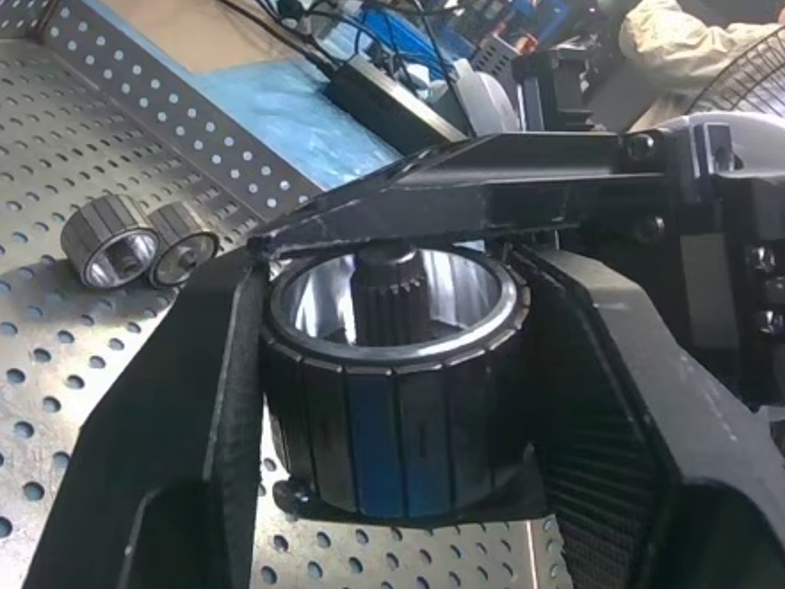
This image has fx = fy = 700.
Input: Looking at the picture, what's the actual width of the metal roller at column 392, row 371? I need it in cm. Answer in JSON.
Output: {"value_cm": 3.1}
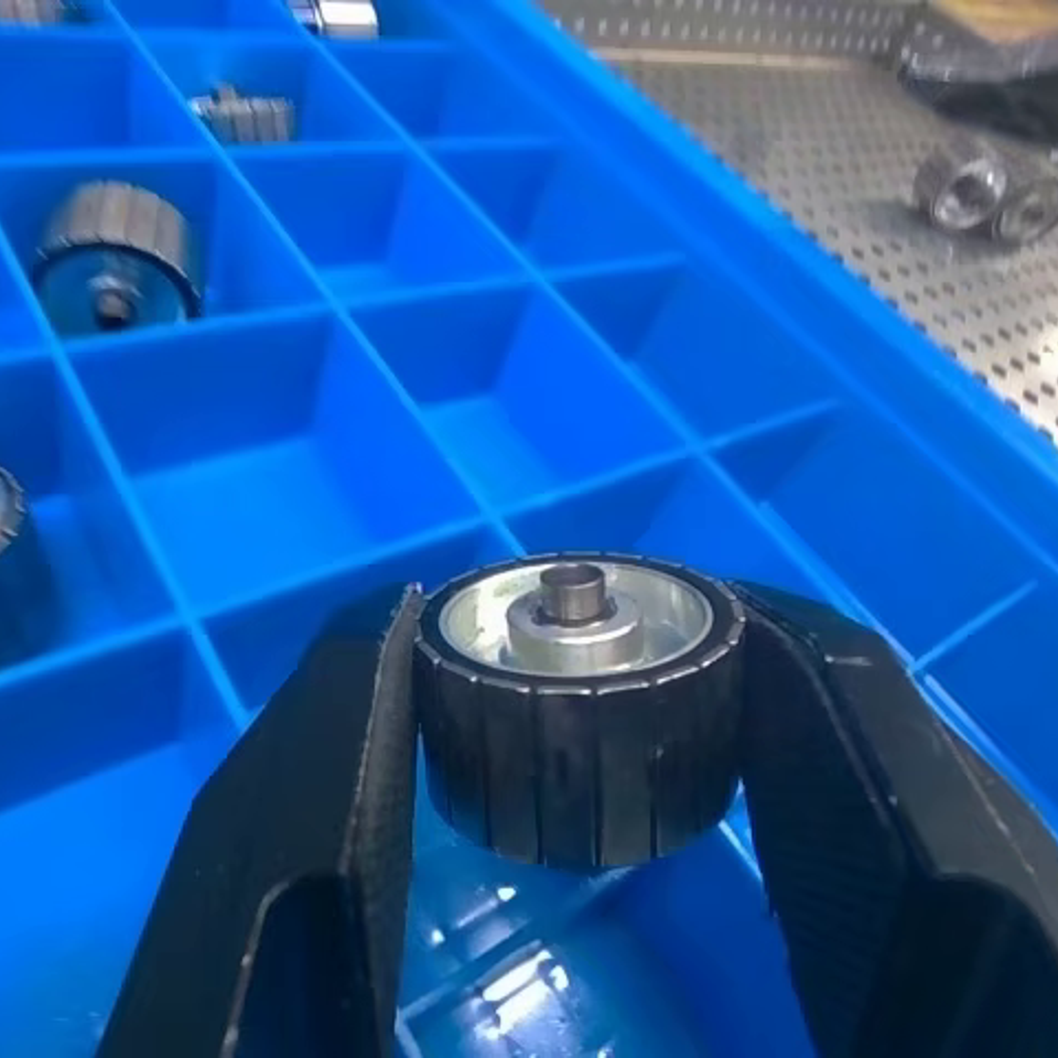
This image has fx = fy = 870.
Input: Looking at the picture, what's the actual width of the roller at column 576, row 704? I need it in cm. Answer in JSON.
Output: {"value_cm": 3.1}
